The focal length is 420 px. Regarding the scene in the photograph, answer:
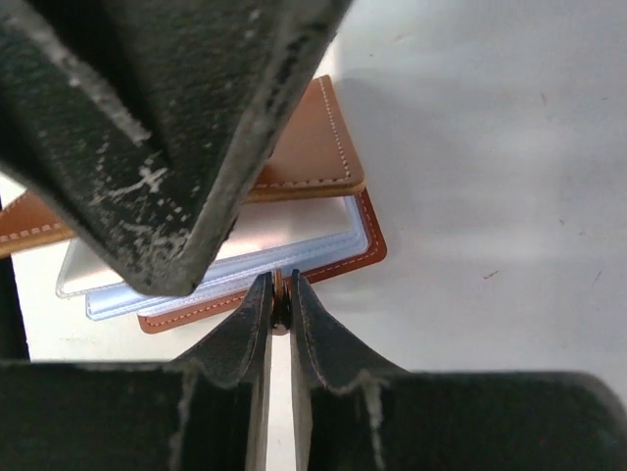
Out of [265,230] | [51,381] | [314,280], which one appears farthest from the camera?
[314,280]

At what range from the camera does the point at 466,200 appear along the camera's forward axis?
0.564 ft

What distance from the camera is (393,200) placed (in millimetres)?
173

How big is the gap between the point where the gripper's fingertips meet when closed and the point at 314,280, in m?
0.028

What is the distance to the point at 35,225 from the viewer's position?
9.8 centimetres

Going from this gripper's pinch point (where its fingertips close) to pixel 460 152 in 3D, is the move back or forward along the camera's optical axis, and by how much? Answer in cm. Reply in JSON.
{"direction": "forward", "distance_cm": 2.0}

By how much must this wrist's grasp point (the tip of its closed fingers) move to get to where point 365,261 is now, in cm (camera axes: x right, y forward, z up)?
(3.2, 2.2, 0.7)

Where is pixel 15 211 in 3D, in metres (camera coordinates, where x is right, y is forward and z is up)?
(-0.077, 0.103, 0.006)

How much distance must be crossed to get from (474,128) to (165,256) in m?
0.140

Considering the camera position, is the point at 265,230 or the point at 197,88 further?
the point at 265,230

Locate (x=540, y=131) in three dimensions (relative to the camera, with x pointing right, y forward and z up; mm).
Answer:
(86, 166, 40)

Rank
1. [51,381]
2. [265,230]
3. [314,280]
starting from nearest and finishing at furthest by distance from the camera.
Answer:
[51,381]
[265,230]
[314,280]

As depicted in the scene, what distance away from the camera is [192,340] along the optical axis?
0.187 meters

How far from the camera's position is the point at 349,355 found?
0.261 feet

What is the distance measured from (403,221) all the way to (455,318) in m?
0.047

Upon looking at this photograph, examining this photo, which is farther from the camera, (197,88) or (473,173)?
(473,173)

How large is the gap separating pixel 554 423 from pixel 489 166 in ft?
0.500

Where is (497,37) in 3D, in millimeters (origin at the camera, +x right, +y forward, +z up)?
(68, 161, 74)

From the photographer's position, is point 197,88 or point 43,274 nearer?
point 197,88

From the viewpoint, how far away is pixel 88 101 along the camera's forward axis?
46 millimetres

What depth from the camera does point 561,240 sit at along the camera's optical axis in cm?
17.4

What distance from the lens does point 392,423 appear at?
31 millimetres

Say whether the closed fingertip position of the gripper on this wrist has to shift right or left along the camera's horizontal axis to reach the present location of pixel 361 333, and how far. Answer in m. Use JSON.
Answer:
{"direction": "right", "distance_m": 0.032}

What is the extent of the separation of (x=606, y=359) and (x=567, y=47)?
0.126m

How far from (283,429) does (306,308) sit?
0.111 m

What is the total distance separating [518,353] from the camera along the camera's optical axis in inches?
7.18

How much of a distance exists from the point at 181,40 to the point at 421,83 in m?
0.142
